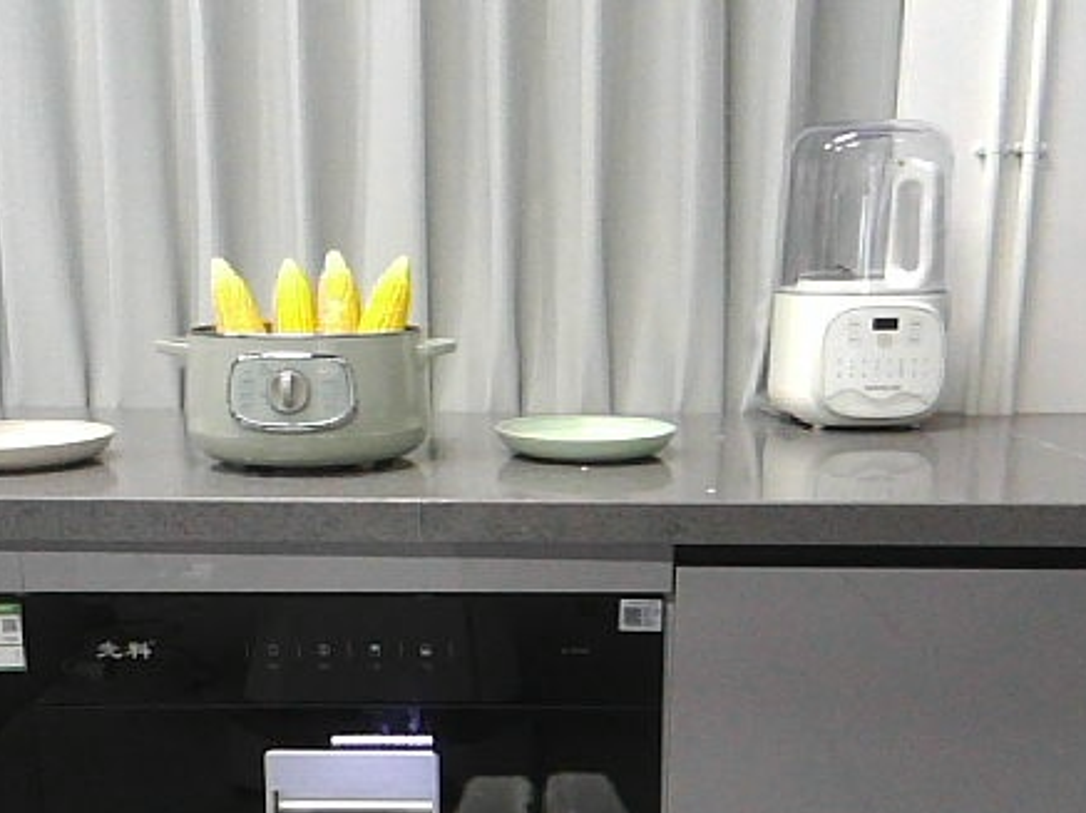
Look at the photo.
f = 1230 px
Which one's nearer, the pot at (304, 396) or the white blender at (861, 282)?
the pot

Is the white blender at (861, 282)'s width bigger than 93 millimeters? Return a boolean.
true

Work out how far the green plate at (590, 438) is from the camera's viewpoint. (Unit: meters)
1.337 meters

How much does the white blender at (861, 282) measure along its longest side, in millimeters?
361 millimeters

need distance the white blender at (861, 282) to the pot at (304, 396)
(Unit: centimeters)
71.0 centimeters

